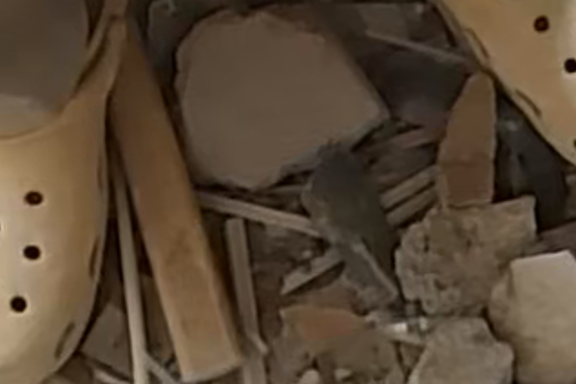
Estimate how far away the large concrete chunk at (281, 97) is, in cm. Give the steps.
Opposite edges: (177, 105), (385, 106)
Physical size ~ 10.4 cm
Apparent size = sqrt((385 - 177)**2 + (106 - 105)**2) = 208 px
Focal length ~ 1190 px
Distance = focal length * physical size / apparent size = 1190 * 10.4 / 208 = 59.5 cm
